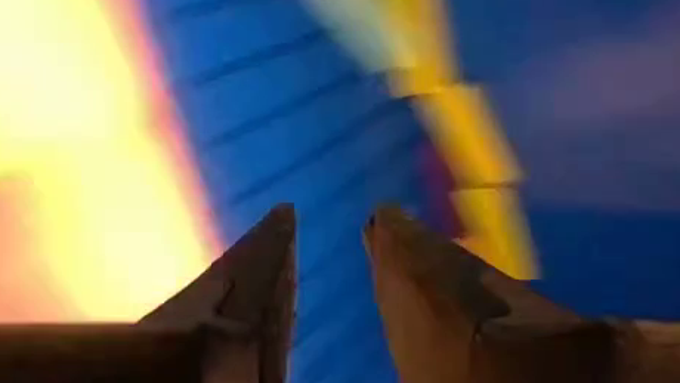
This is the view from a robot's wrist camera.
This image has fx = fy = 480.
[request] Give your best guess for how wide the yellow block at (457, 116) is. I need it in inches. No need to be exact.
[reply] 2 in
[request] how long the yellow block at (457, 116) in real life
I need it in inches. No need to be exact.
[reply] 3 in
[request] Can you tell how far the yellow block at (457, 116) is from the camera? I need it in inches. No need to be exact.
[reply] 14 in
